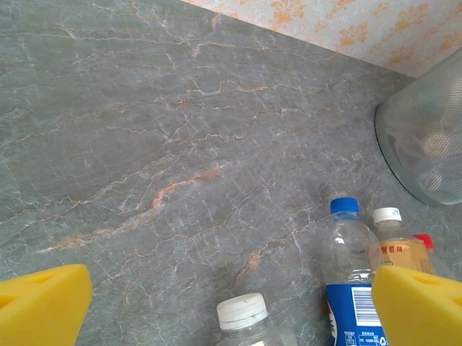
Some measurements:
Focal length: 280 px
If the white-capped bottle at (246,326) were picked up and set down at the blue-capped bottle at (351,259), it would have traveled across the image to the right.
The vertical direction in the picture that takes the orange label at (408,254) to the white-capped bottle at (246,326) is down.
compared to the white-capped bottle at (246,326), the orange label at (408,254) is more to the right in this shot.
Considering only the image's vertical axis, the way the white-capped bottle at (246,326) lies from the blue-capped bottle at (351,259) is down.
